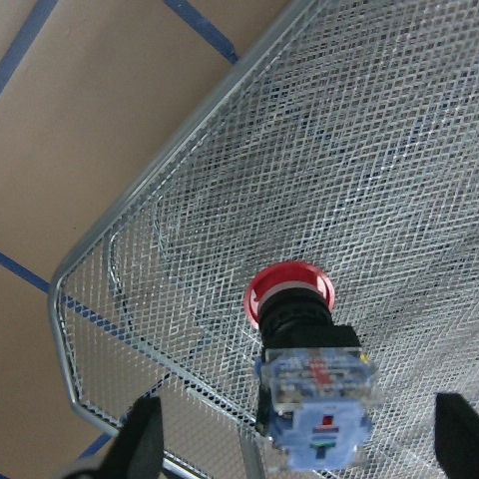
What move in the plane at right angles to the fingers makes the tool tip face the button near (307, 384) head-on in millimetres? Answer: right: 4 / up: 9
